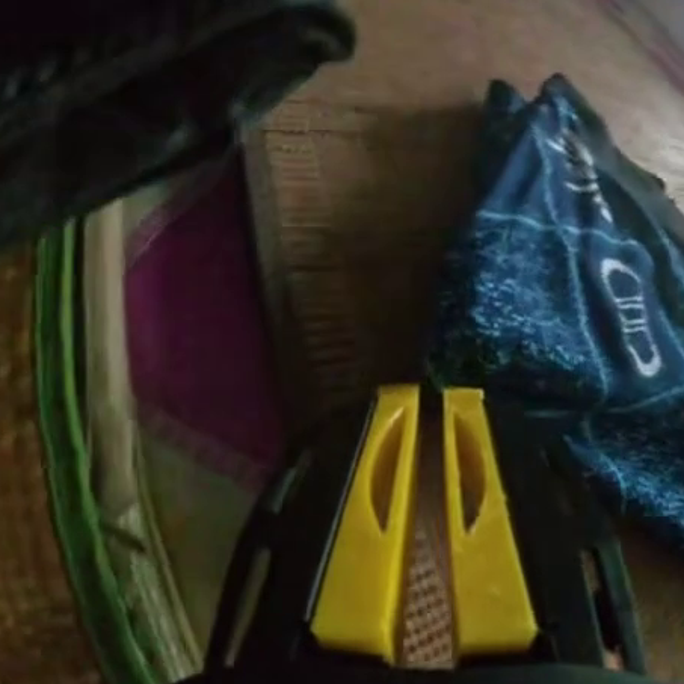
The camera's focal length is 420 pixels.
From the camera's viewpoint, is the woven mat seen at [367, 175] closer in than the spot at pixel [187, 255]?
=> No.
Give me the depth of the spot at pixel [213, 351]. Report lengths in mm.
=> 241 mm.
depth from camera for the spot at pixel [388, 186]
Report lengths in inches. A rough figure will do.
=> 12 in.
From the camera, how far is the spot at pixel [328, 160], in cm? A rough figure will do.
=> 31 cm.
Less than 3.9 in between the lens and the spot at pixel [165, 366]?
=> No.
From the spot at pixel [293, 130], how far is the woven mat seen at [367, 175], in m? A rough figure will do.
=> 0.07 m.
